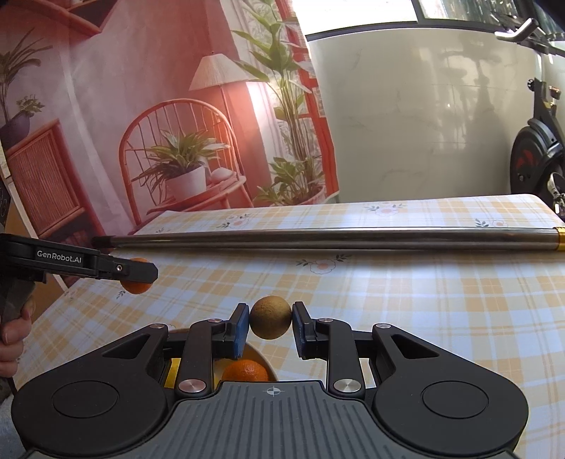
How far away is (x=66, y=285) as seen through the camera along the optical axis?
2.143 ft

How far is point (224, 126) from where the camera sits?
842 millimetres

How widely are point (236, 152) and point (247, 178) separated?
0.111 m

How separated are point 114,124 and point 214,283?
2.081 ft

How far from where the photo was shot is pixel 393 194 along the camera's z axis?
4.249 feet

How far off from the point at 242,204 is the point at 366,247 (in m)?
0.718

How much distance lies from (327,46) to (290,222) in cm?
113.2

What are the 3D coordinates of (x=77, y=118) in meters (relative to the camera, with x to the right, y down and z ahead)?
(-0.562, -0.374, 0.543)

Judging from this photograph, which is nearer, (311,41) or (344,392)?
(344,392)

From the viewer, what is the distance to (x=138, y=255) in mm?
494

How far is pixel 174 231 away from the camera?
1.821 ft

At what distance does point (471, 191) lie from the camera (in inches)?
43.30

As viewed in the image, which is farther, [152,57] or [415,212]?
[152,57]

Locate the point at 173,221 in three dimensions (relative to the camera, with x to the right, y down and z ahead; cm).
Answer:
(-24.0, -6.4, 62.3)

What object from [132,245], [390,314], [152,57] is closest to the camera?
[390,314]

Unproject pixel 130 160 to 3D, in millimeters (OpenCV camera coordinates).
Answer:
(-427, -264, 691)

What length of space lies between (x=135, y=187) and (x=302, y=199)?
691mm

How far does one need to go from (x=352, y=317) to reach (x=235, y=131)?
0.822 meters

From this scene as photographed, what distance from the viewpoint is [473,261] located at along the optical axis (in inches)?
9.36

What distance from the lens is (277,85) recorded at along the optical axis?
909 millimetres

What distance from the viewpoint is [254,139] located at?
928 mm

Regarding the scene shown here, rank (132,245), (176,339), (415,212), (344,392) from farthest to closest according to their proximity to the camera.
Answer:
1. (132,245)
2. (415,212)
3. (176,339)
4. (344,392)

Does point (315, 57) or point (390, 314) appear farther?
point (315, 57)
